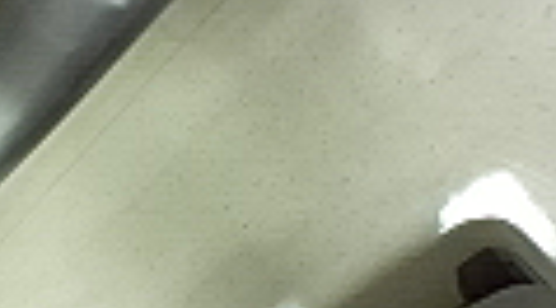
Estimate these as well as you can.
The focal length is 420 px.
Tell me the distance between the camera and pixel (249, 77).
Pixel (249, 77) is at a depth of 28 inches.
If you measured from the camera, would pixel (399, 67) or pixel (128, 305) be closer?
Measured from the camera, the closer of pixel (399, 67) and pixel (128, 305) is pixel (399, 67).
Can you tell how far pixel (273, 263) is from the camera?
From where the picture was taken, pixel (273, 263) is about 29 inches away.
What's the distance from my viewpoint to pixel (371, 86)?
Pixel (371, 86) appears at a camera distance of 26 inches.
Tell me the distance from the viewpoint to pixel (268, 212).
From where the picture was taken, pixel (268, 212) is about 29 inches away.
Tell me how far it is between pixel (273, 263) and pixel (249, 77).
Straight-line distance, pixel (273, 263) to pixel (249, 77): 13 inches.
Could you estimate how far pixel (67, 221) is from the camera?
The distance from the camera to pixel (67, 221) is 33 inches.
